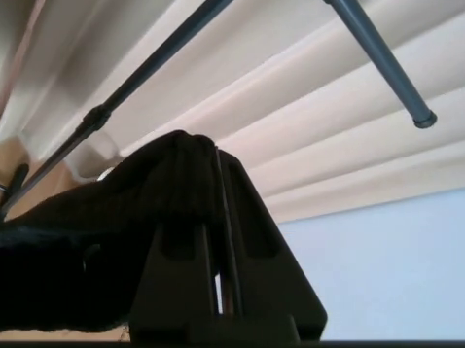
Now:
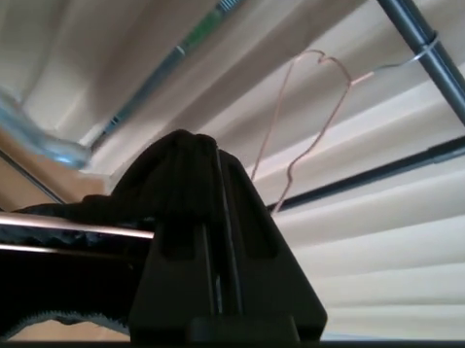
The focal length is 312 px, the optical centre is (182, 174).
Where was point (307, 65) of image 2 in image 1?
out of view
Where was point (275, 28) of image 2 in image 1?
out of view
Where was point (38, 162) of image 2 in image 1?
out of view
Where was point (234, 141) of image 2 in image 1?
[96, 32]
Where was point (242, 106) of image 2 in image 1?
out of view
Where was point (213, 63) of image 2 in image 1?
out of view
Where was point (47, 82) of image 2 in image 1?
out of view
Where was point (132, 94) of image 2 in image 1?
out of view
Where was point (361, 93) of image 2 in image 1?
out of view
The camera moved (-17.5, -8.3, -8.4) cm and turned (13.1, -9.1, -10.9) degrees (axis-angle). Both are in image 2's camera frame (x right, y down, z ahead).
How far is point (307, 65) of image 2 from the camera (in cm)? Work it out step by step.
Same point in image 1: out of view, so can't triangulate
Depth by eye ≈ 61.1 cm
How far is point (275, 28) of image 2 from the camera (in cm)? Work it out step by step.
Same point in image 1: out of view, so can't triangulate
Depth by eye ≈ 61.9 cm
